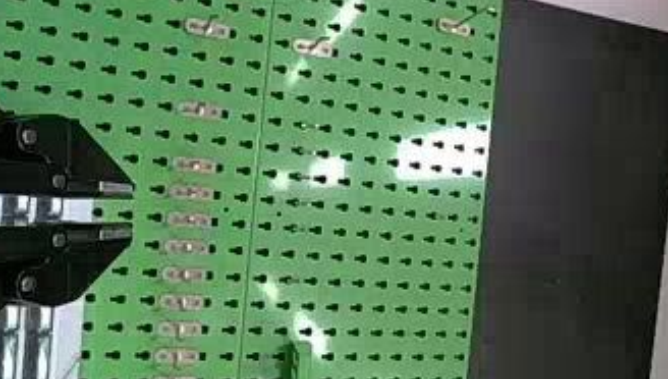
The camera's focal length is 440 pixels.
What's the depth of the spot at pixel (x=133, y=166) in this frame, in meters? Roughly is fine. 0.76
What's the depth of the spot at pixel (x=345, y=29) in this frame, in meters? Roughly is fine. 0.88
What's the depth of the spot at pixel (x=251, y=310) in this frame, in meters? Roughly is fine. 0.81
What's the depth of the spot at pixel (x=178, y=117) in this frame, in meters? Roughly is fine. 0.78
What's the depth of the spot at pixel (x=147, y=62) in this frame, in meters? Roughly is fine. 0.77
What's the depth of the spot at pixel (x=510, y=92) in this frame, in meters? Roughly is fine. 1.06
